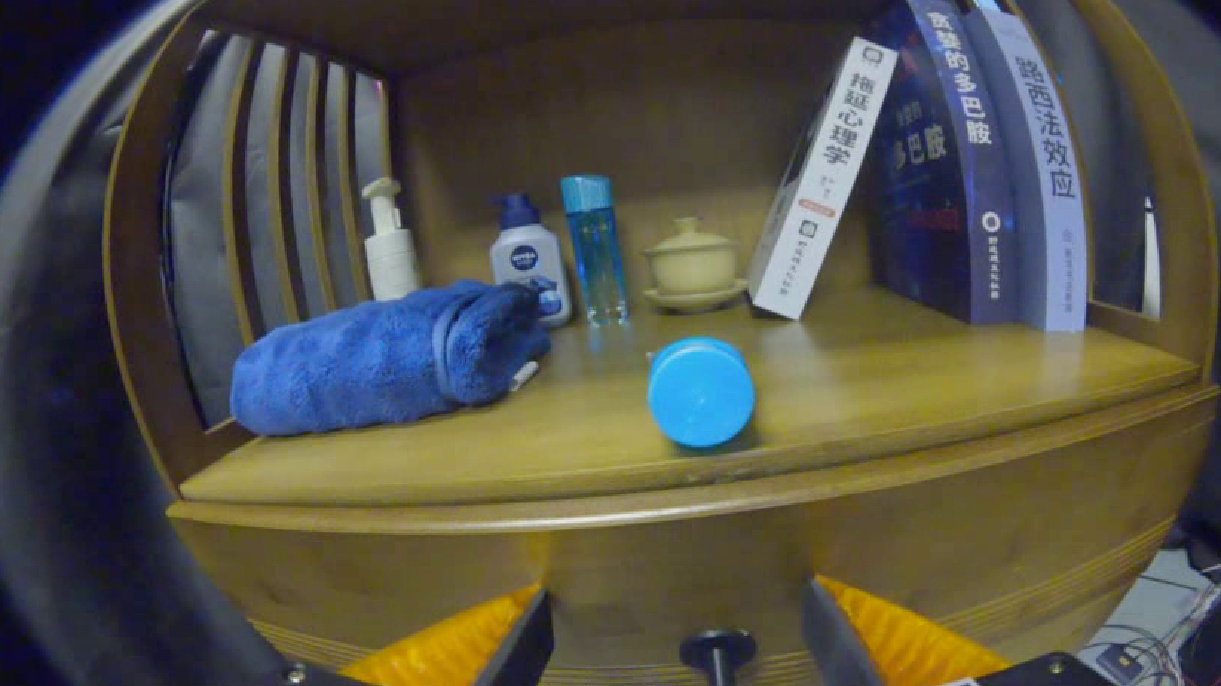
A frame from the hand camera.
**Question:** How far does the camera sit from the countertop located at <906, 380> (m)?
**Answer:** 0.176 m.

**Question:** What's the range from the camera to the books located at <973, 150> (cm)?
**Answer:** 20.4 cm.

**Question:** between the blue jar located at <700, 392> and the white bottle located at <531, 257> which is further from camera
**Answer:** The white bottle.

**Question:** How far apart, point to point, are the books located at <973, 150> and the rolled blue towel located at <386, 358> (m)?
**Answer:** 0.333 m.

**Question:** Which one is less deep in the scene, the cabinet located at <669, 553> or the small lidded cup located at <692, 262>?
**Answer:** The cabinet.

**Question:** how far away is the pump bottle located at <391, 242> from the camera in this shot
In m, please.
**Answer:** 0.341 m.

